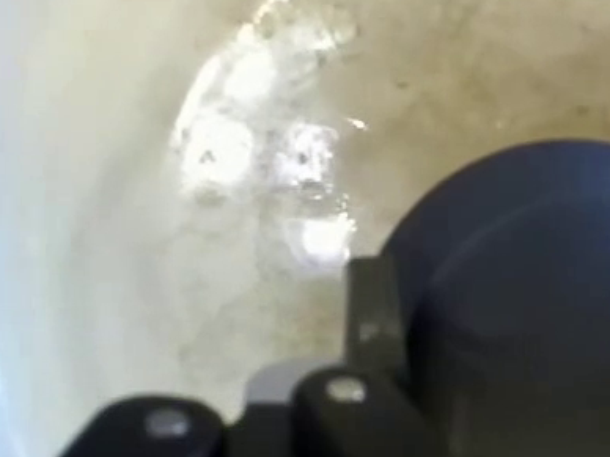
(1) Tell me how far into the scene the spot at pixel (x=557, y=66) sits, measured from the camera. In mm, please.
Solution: 258 millimeters
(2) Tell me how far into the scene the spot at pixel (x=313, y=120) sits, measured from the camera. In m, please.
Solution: 0.261 meters
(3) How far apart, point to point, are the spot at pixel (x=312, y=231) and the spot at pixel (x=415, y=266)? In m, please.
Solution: 0.097 meters
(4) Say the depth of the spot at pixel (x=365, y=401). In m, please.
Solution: 0.123 meters
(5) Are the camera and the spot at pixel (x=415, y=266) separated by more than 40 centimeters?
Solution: No
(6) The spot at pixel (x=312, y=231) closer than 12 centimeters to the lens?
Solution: No
